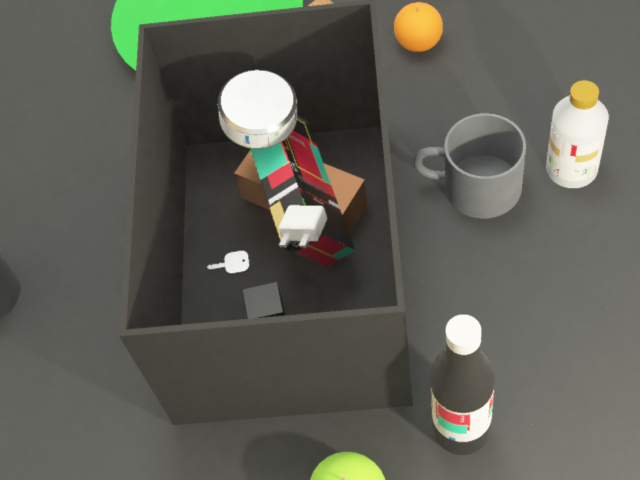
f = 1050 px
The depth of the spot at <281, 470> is 1.10 meters.
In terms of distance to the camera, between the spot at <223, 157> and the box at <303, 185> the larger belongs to the spot at <223, 157>.
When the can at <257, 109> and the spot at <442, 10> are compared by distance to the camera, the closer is the can at <257, 109>.
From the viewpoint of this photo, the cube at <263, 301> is 1.16 meters away.
